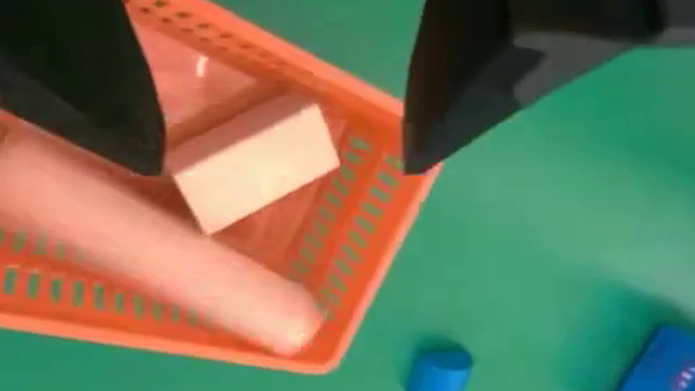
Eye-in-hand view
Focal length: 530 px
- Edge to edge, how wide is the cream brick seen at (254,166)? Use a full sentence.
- The true width of the cream brick seen at (254,166) is 0.033 metres.
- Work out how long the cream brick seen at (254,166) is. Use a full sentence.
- Judging from the image, the cream brick seen at (254,166) is about 0.059 metres long.
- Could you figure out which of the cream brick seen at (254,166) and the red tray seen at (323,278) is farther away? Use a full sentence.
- When the cream brick seen at (254,166) and the red tray seen at (323,278) are compared by camera distance, the farther is the red tray.
